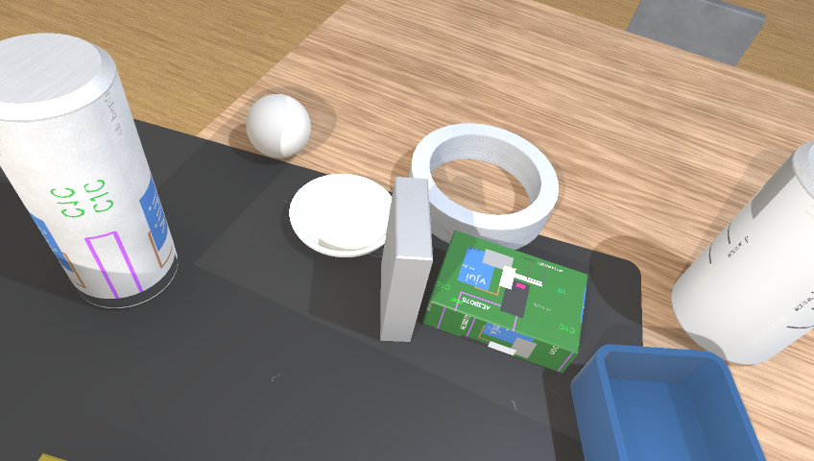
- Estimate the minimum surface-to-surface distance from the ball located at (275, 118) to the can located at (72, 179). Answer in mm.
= 82
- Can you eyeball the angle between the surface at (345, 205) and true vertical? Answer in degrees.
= 90
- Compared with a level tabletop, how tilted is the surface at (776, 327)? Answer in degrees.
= 90
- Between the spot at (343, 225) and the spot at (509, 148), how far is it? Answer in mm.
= 133
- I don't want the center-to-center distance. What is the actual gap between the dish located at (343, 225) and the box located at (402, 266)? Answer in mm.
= 6
